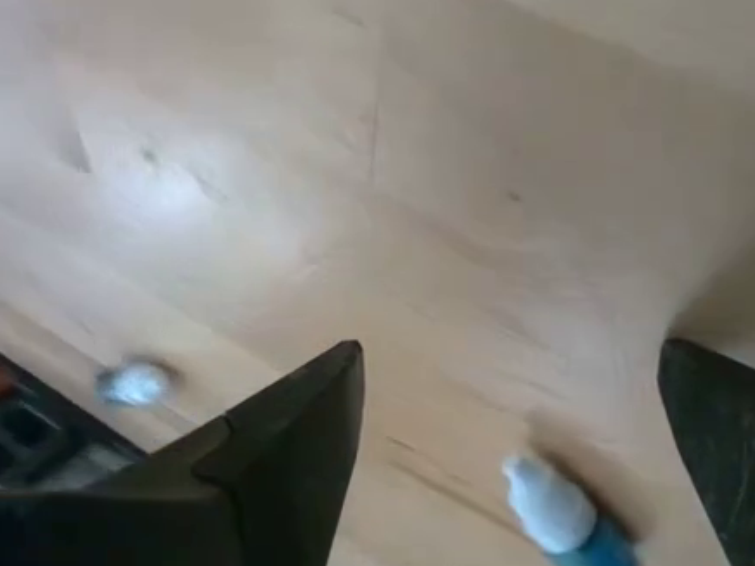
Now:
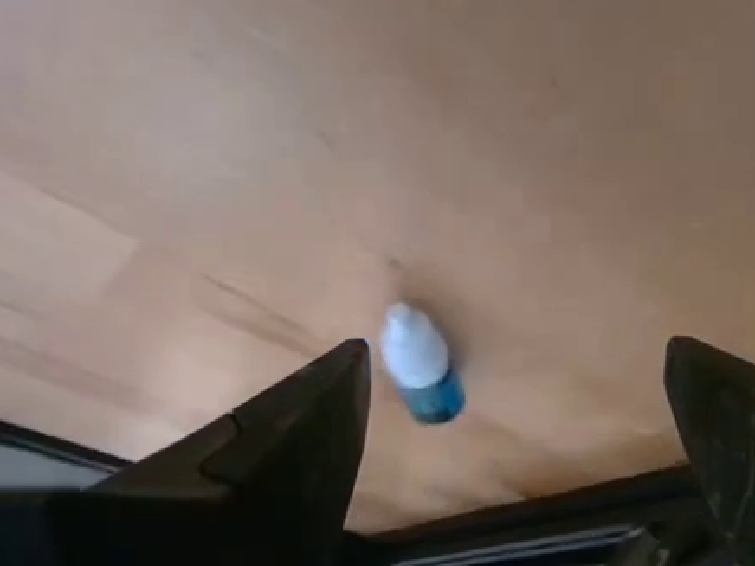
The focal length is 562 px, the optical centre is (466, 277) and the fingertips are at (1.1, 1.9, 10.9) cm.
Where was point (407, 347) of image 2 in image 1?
[528, 498]
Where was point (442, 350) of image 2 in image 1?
[579, 507]
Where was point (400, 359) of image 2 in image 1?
[528, 514]
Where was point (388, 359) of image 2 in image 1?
[520, 515]
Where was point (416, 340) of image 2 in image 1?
[536, 490]
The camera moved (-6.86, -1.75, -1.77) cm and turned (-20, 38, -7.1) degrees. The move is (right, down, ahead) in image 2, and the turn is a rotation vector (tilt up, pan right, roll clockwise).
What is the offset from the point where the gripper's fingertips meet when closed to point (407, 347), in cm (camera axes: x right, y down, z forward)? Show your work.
In image 1: (528, 498)
Lens distortion: small
With the camera's turn undone = (528, 498) rotated by (20, -38, 7.1) degrees = (107, 285)
Shift in x = 107 - 407 = -300 px
Pixels from centre = 107 - 466 = -359 px
Depth = (focal length * move right - pixels from centre * move ahead) / shift = (562 * (-6.86) - (-359) * (-1.77)) / (-300) = (-3855.32 - 635.43) / (-300) = -4490.75 / (-300) = 15.0 cm
Right of the camera = (x - centre x) * depth / focal length = (407 - 466) * 15.0 / 562 = -1.6 cm
Down from the camera = (y - centre y) * depth / focal length = (347 - 277) * 15.0 / 562 = 1.9 cm
From the fingertips = (right, down, depth) - fingertips = (-1.6, 1.9, 15.0) - (1.1, 1.9, 10.9) = (-2.7, 0.0, 4.1) cm
Would closing now pinch that exact spot? no
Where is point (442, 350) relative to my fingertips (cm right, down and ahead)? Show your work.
In image 1: (579, 507)
Lens distortion: small
With the camera's turn undone = (579, 507) rotated by (20, -38, 7.1) degrees = (168, 293)
Shift in x = 168 - 442 = -274 px
Pixels from centre = 168 - 466 = -298 px
Depth = (focal length * move right - pixels from centre * move ahead) / shift = (562 * (-6.86) - (-298) * (-1.77)) / (-274) = (-3855.32 - 527.46) / (-274) = -4382.78 / (-274) = 16.0 cm
Right of the camera = (x - centre x) * depth / focal length = (442 - 466) * 16.0 / 562 = -0.7 cm
Down from the camera = (y - centre y) * depth / focal length = (350 - 277) * 16.0 / 562 = 2.1 cm
From the fingertips = (right, down, depth) - fingertips = (-0.7, 2.1, 16.0) - (1.1, 1.9, 10.9) = (-1.8, 0.2, 5.1) cm
Would closing now pinch that exact spot? no
